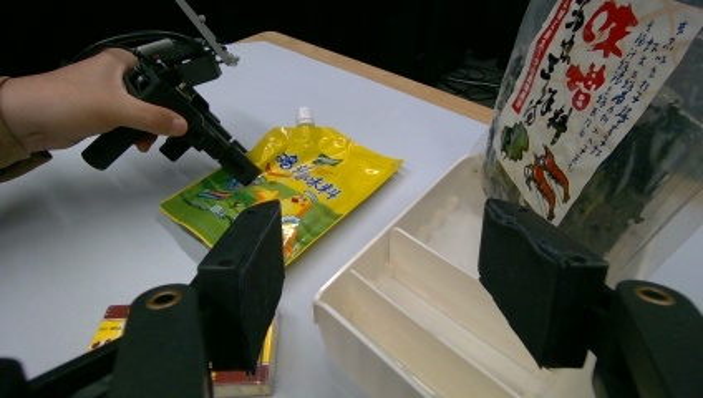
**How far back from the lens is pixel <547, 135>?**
Around 21.4 centimeters.

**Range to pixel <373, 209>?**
Around 35.4 centimeters.

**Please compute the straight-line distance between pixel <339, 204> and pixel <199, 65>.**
Around 17.6 centimeters.

